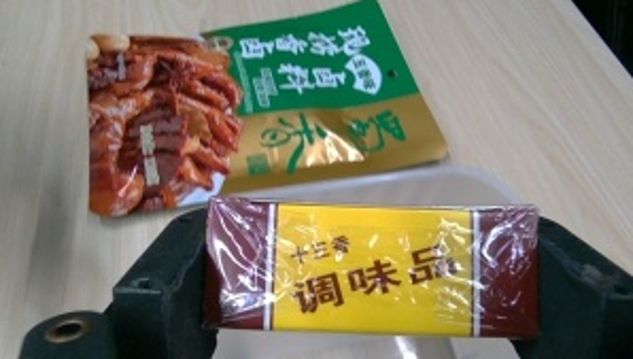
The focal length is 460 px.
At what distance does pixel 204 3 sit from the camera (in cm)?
39.6

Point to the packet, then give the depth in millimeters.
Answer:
(372, 270), 79 millimeters

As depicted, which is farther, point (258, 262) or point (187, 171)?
point (187, 171)

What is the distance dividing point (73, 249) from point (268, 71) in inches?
6.95

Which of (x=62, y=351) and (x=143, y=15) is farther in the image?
(x=143, y=15)

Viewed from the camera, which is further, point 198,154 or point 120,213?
point 198,154

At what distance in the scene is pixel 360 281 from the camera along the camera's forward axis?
0.079 meters

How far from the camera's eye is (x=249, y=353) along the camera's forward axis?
23.3 centimetres

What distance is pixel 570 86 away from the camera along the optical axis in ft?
1.262

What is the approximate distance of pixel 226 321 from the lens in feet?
0.259

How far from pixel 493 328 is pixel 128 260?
0.741 feet

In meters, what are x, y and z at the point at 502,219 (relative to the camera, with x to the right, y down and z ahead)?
(0.033, 0.007, 0.081)

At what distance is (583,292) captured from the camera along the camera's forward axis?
0.069 metres

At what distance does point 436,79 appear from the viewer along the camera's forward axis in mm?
370

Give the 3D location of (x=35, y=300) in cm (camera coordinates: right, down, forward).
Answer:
(-14.9, 6.4, 23.9)

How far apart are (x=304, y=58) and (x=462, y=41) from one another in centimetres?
14.5

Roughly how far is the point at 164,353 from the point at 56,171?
26.3cm

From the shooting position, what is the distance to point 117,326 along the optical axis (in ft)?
0.217
